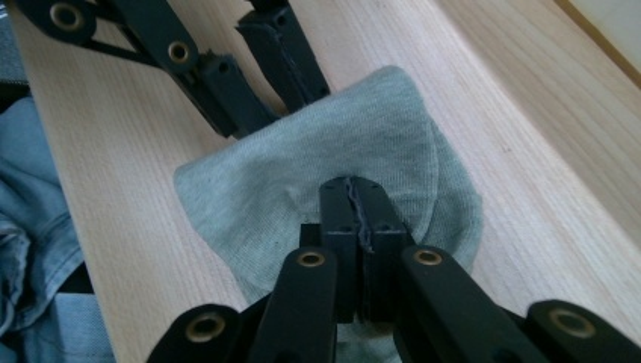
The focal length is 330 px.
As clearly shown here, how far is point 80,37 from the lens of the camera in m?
0.070

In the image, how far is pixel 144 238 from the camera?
4.87 inches

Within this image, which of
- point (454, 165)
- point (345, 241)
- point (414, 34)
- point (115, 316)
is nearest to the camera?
point (345, 241)

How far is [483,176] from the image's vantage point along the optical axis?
0.122 m

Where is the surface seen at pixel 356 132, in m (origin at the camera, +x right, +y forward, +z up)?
(0.009, 0.084, 0.012)

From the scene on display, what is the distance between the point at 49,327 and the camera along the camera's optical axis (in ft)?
0.500

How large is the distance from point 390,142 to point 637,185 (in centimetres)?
10.2

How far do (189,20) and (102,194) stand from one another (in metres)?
0.085

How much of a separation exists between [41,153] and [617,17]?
30.2 centimetres

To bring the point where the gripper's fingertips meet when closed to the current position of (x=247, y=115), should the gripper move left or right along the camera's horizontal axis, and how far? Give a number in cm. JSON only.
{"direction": "left", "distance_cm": 3.1}

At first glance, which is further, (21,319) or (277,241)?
(21,319)

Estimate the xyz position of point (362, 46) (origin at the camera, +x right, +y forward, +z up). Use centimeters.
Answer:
(1.8, 14.0, 5.8)

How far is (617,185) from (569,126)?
0.087 feet

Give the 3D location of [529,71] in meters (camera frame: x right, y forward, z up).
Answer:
(0.085, 0.132, 0.044)

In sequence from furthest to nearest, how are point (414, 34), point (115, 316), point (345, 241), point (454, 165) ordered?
point (414, 34) > point (115, 316) > point (454, 165) > point (345, 241)

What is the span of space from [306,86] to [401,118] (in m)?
0.038

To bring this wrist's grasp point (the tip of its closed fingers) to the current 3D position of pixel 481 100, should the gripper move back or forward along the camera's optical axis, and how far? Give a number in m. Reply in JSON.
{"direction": "forward", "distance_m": 0.018}

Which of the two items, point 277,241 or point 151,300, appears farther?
point 151,300

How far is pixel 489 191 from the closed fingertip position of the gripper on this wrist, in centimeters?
5.4

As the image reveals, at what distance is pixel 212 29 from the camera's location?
14.7 cm

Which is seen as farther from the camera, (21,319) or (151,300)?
(21,319)

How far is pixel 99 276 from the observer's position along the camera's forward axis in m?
0.121

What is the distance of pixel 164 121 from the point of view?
5.36 inches

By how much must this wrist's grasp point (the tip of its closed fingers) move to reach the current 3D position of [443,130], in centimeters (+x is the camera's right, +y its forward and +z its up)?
(3.9, 1.5, 2.6)

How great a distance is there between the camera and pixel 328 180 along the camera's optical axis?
3.53 inches

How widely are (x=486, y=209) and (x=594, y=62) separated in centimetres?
7.8

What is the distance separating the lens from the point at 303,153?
8.5 centimetres
